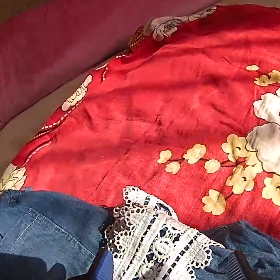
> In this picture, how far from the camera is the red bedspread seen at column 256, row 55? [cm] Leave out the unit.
33.0
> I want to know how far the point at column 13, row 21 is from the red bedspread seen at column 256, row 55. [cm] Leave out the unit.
54.8
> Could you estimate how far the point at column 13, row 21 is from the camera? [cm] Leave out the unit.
53.1
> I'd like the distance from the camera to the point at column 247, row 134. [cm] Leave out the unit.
23.6
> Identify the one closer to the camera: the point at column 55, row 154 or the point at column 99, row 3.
point at column 55, row 154
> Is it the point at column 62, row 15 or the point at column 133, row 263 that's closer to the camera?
point at column 133, row 263
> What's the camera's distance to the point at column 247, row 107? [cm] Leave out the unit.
26.1
